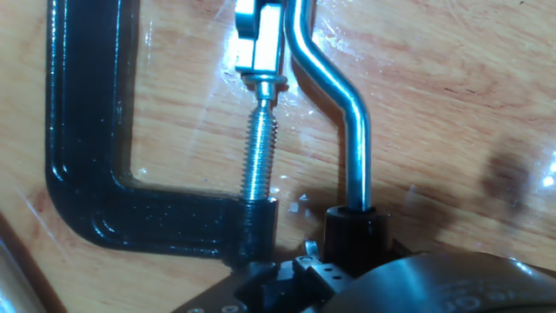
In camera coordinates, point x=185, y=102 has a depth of 0.232 metres.
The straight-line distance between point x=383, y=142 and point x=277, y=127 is 0.063 metres.
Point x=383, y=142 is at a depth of 0.230 metres.
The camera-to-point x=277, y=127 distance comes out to 0.232 metres.
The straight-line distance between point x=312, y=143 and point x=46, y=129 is 0.152 metres.
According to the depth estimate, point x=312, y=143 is 0.232 metres from the camera.
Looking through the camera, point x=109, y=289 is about 0.244 metres away.
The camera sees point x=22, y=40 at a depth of 0.233 metres.
